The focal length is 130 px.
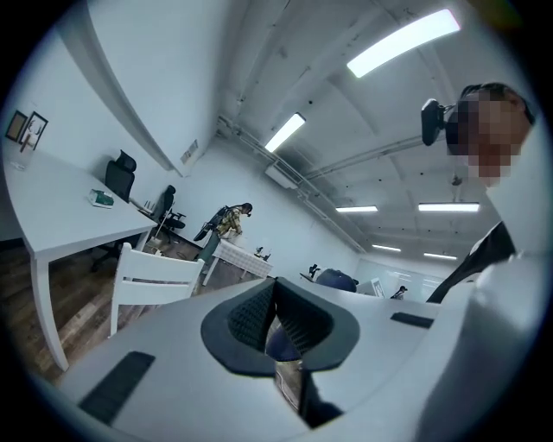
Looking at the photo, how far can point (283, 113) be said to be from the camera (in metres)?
2.093

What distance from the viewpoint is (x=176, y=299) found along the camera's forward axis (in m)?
0.445

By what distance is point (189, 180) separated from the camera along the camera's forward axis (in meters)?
2.975

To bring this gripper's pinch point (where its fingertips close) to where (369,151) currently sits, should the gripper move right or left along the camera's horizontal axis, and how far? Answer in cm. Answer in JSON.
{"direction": "right", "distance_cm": 180.1}

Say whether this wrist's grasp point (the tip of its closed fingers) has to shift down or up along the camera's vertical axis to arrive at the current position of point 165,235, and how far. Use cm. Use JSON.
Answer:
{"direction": "down", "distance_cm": 34.0}

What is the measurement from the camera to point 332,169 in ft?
9.841

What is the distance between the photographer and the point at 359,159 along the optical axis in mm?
2265

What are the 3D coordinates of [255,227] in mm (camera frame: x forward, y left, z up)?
(3753, 577, -284)

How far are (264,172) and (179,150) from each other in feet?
7.901

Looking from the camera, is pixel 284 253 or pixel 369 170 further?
pixel 284 253

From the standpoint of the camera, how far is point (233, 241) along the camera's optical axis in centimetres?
228.3

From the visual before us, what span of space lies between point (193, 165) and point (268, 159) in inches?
79.20

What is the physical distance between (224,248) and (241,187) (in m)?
2.179

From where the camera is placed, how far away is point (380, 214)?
12.565ft

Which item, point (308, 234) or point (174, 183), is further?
point (308, 234)

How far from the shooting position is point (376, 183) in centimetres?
277.7

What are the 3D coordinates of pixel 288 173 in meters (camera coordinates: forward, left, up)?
(3.362, -0.349, 1.200)

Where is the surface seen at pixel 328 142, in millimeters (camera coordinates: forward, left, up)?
(2347, -1103, 1545)

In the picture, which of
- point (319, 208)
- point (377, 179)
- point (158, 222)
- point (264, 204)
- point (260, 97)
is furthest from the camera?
point (319, 208)

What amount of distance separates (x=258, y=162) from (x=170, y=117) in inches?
108.51

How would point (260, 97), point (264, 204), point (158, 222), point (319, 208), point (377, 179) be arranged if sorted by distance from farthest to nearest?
point (319, 208) → point (264, 204) → point (377, 179) → point (158, 222) → point (260, 97)

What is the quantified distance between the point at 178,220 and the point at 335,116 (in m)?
4.012

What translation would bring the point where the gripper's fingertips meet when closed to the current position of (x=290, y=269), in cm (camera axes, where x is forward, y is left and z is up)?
(417.4, -53.2, -174.8)

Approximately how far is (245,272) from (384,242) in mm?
5892

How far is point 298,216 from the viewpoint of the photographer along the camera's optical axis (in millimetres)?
4384

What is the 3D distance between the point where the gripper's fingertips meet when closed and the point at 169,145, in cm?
251.0
